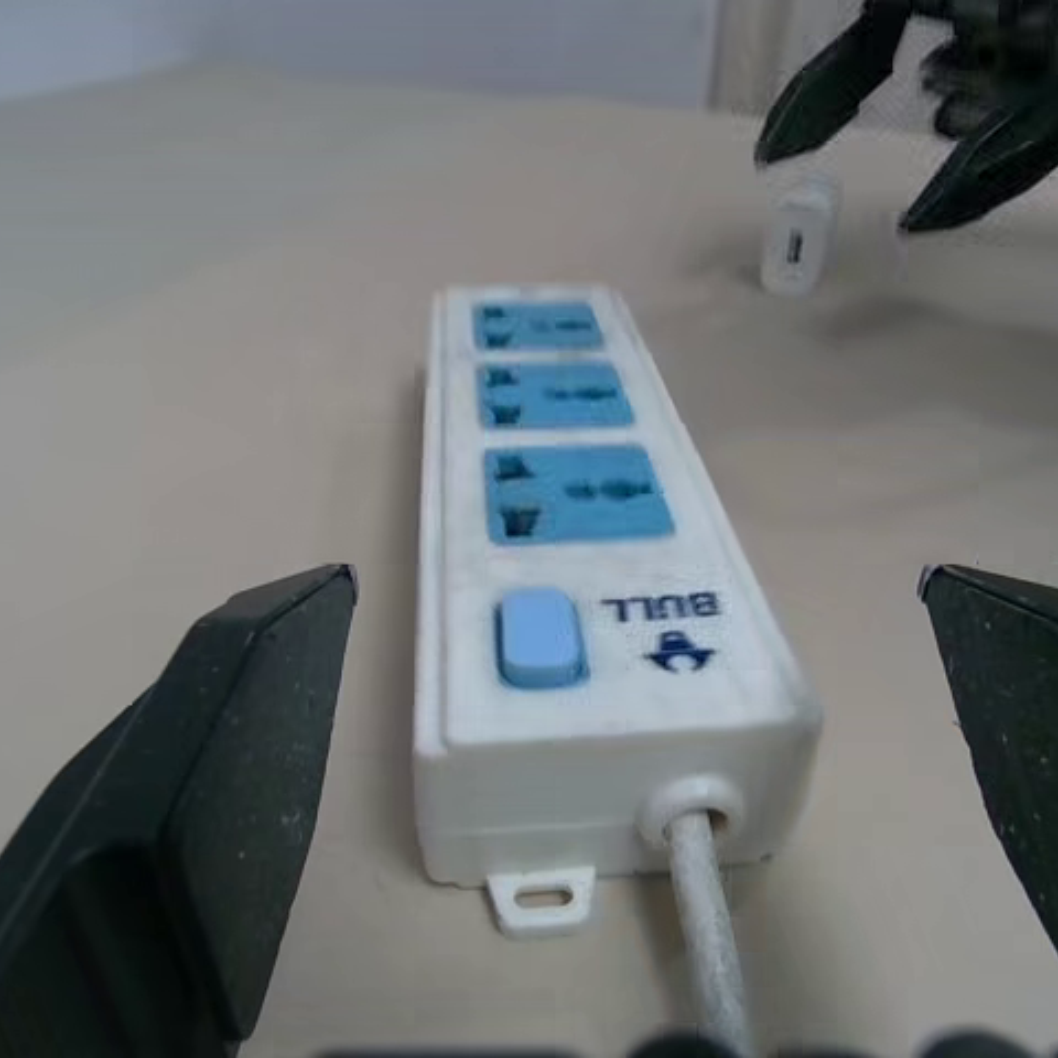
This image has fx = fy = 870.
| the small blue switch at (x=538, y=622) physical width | 1.2 centimeters |
